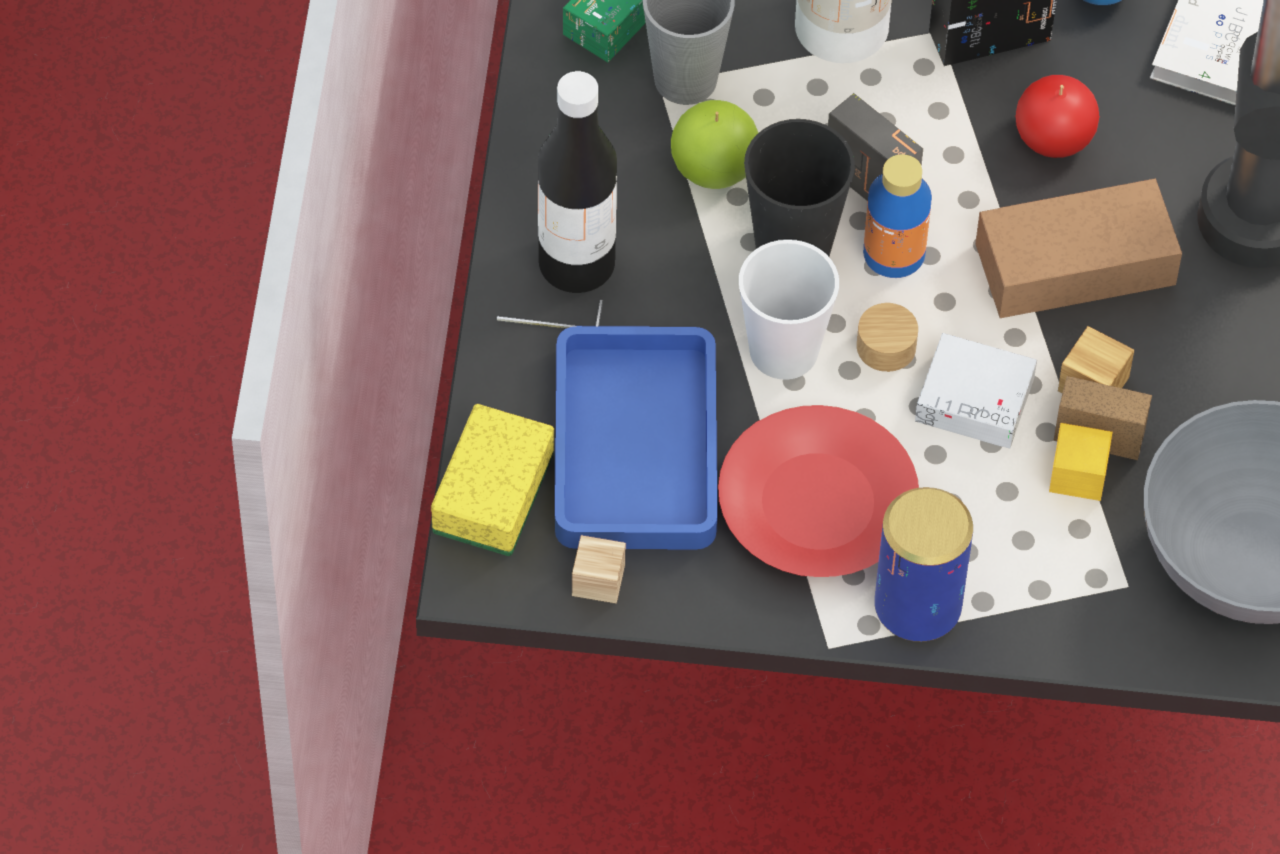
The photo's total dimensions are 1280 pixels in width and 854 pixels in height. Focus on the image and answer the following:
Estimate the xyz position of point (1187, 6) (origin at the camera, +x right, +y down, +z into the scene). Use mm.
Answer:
(442, -339, 3883)

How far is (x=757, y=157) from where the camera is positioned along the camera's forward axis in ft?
12.163

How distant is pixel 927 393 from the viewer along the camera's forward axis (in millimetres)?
3675

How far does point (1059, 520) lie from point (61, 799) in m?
1.267

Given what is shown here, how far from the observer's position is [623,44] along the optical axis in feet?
12.713

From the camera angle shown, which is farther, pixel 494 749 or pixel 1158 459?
pixel 494 749

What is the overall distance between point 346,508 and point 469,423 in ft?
1.300

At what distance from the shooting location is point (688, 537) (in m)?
3.617

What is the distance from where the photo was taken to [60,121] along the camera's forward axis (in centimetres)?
494.4

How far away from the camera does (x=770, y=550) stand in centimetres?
361.5

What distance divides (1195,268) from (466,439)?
598 mm

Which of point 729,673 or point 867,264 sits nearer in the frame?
point 867,264

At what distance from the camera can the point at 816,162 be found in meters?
3.732

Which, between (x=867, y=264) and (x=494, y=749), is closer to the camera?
(x=867, y=264)

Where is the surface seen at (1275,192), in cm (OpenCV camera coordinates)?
(49.1, -18.1, 371.5)

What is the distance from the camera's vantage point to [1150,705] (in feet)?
11.780

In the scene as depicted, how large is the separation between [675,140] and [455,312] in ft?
3.547
